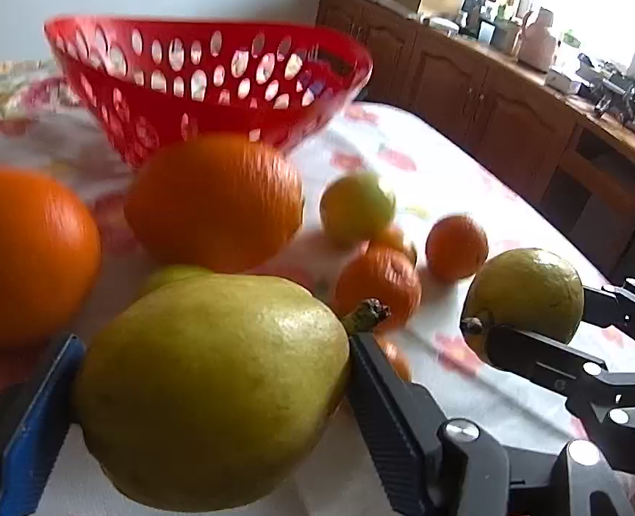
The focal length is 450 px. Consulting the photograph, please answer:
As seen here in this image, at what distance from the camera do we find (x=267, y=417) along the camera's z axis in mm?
86

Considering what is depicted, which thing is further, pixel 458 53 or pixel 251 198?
pixel 458 53

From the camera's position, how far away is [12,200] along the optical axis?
146 millimetres

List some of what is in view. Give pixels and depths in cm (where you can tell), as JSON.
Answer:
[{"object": "yellow-green pear", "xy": [214, 390], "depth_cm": 8.3}, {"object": "red perforated basket", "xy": [214, 89]}]

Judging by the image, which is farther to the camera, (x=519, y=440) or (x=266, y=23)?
(x=266, y=23)

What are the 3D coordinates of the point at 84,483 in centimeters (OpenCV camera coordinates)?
(-8.5, 9.1, 14.4)

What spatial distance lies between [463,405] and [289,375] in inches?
6.72

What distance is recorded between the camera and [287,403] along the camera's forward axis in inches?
3.54

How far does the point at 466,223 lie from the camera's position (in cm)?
28.8

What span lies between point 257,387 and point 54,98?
1.138 metres

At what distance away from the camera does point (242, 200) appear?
21.1cm

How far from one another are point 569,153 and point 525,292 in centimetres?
127.7

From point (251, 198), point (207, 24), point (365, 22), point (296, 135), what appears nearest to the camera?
point (251, 198)

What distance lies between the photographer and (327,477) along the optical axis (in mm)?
179

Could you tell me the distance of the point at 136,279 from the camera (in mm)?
234

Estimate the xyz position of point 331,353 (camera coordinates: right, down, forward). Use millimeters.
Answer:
(4, 22, 104)

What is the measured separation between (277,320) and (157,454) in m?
0.038

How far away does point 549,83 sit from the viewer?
1282mm
